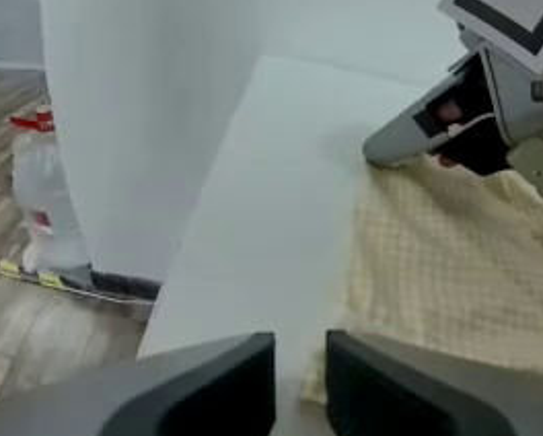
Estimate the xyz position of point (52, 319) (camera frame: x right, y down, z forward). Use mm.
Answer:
(-699, 335, 881)

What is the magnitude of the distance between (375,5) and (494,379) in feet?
1.768

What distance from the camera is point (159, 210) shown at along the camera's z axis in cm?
70.9

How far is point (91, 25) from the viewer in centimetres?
46.0

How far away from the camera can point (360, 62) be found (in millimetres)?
483

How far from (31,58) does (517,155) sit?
3.268m

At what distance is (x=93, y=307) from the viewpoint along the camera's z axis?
0.920m

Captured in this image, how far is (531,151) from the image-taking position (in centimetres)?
14.4

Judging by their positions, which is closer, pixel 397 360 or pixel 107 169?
pixel 397 360

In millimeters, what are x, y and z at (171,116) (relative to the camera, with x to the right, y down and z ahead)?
(-194, -193, 565)

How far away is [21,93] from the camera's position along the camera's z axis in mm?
1897

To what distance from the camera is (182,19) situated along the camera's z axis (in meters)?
0.454

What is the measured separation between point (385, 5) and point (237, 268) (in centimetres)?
49.0

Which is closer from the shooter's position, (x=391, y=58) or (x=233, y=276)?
(x=233, y=276)

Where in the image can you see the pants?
(509, 276)

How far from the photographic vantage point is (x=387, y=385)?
77mm

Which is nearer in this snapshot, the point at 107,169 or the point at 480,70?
the point at 480,70

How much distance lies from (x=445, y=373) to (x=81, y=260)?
3.357 ft
